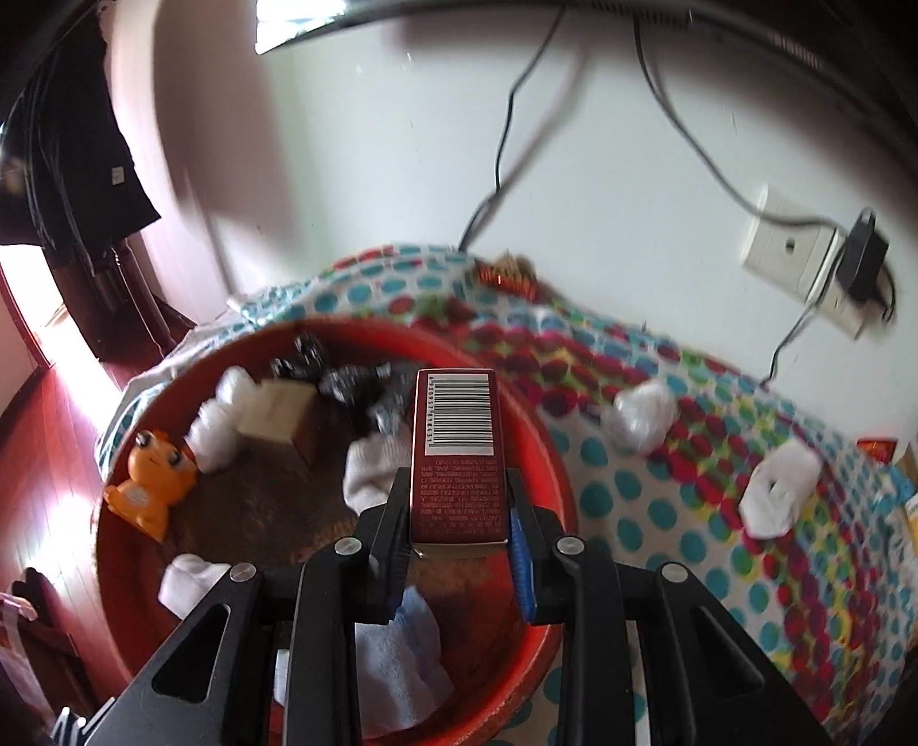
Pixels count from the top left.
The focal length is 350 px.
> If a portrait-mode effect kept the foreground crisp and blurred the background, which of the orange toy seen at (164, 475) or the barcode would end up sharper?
the barcode
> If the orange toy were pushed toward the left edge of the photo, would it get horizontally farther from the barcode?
yes
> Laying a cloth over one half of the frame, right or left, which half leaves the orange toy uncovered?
right
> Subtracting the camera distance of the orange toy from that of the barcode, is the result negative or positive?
negative
